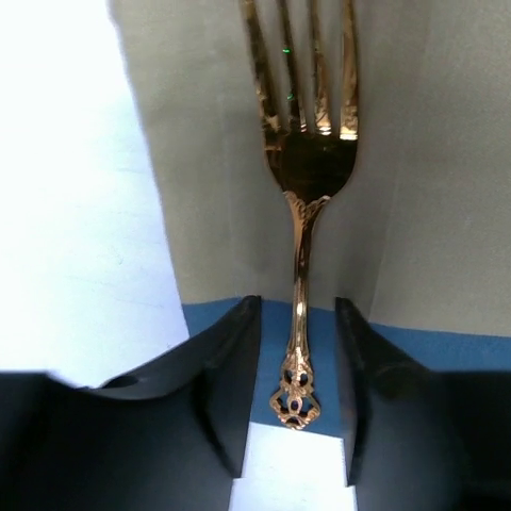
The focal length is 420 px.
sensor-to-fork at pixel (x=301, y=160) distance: 11.9 centimetres
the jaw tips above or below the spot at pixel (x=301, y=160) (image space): below
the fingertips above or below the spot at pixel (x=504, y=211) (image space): below
